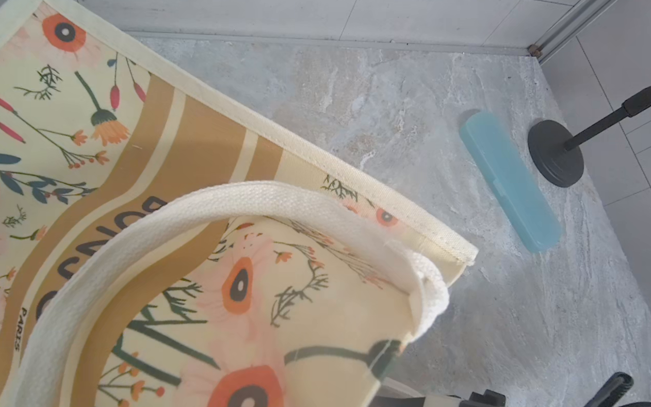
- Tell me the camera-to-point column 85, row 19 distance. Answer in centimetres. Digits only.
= 31.0
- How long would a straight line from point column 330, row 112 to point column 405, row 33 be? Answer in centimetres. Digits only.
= 20.7
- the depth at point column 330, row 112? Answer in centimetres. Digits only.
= 46.4
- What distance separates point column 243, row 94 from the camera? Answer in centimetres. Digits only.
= 42.1
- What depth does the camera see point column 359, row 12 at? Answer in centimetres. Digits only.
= 50.9
